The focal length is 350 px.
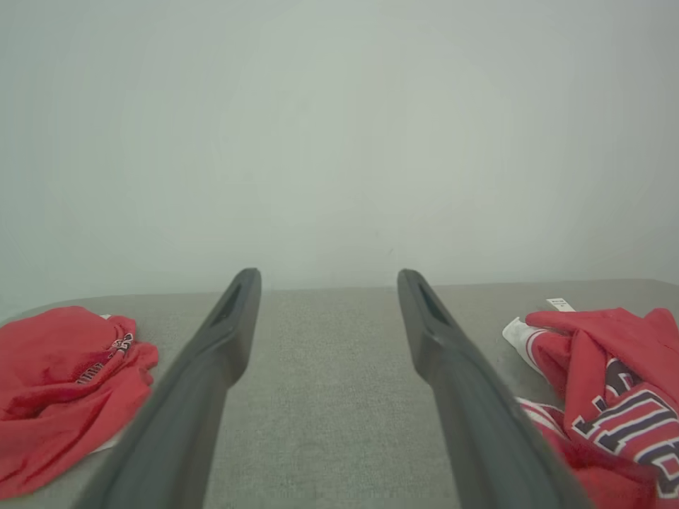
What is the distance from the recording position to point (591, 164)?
68.9 cm

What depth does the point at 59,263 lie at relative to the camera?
0.550 meters

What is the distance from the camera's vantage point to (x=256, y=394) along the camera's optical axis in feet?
0.917

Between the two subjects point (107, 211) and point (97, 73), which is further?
point (107, 211)

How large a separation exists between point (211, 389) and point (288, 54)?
0.565 m

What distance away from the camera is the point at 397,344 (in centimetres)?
35.6

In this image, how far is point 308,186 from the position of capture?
594 millimetres

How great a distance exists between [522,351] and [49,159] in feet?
2.297

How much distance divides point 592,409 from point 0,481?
0.396m

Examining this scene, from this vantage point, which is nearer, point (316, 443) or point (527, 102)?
point (316, 443)

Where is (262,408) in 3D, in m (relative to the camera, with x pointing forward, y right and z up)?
(0.266, -0.062, -0.125)

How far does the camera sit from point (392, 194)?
630 mm

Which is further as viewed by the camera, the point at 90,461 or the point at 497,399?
the point at 90,461

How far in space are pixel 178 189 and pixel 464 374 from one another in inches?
22.70

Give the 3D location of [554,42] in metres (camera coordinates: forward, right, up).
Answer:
(0.597, 0.362, 0.359)

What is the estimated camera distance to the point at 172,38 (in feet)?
1.586

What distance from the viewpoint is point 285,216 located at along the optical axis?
603mm

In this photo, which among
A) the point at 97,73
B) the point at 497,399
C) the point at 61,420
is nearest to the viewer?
the point at 497,399

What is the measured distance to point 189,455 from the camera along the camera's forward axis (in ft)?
0.188

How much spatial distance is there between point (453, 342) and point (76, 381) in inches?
12.02

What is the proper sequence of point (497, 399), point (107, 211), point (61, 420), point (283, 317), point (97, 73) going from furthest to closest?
point (107, 211), point (97, 73), point (283, 317), point (61, 420), point (497, 399)

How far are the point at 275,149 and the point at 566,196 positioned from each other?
1.889ft

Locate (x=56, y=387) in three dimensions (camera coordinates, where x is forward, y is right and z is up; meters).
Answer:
(0.225, -0.206, -0.097)
